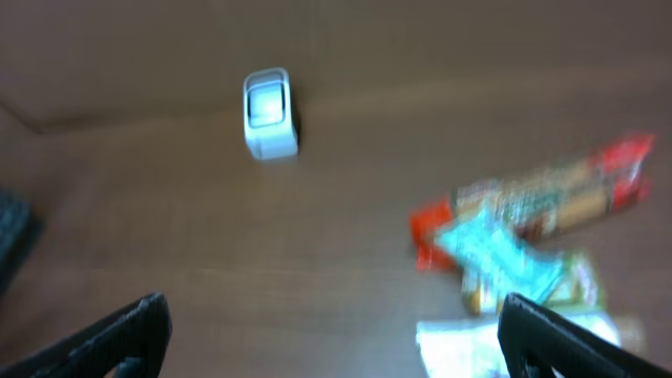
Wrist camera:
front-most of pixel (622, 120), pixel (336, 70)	pixel (622, 120)
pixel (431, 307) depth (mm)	424
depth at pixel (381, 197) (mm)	533
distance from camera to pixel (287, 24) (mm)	594
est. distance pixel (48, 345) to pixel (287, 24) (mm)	649
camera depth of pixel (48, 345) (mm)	528
